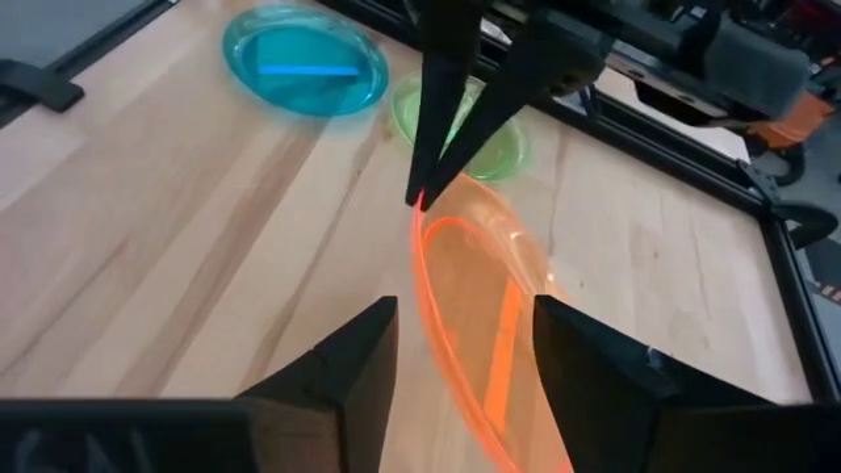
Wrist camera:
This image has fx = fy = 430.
From the wrist cam's point of view, where is the blue plate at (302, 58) relative to the gripper's aim, horizontally and vertically? Use m. Use a full sentence.

For a straight-on approach to the blue plate, shift the end effector 0.128 metres to the left and 0.075 metres up.

Robot, how far forward along the gripper's axis is the blue plate from your fingertips? Use m. Use a full sentence.

Only counting the approach direction, the blue plate is forward of the fingertip plane by 0.355 metres.

